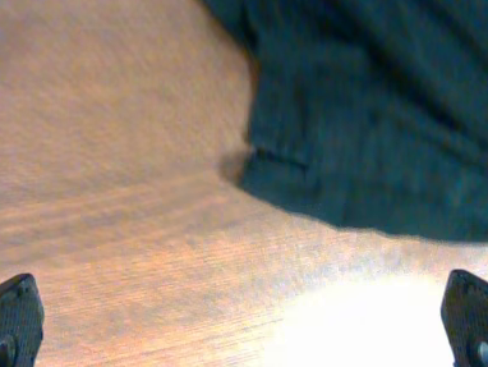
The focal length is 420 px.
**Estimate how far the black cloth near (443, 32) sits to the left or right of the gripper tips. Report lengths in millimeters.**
right by 158 mm

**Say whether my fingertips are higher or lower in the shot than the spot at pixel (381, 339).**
higher

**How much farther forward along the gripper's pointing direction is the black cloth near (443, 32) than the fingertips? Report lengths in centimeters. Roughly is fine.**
27 cm

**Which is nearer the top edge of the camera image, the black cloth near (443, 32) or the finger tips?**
the black cloth near (443, 32)

